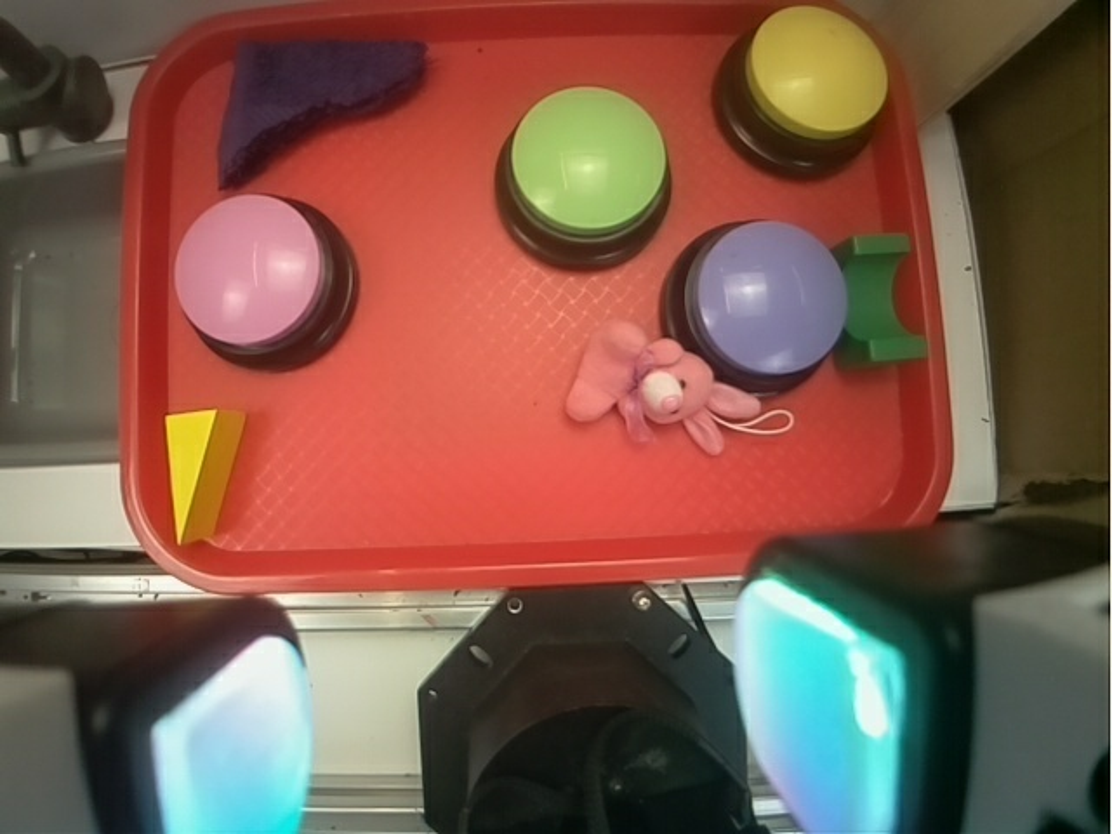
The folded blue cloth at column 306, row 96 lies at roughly 11.2 inches from the camera.
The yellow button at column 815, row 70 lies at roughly 10.3 inches from the camera.
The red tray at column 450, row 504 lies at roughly 11.2 inches from the camera.
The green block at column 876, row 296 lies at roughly 10.6 inches from the camera.
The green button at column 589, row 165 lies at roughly 10.2 inches from the camera.
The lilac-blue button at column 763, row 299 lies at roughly 10.1 inches from the camera.
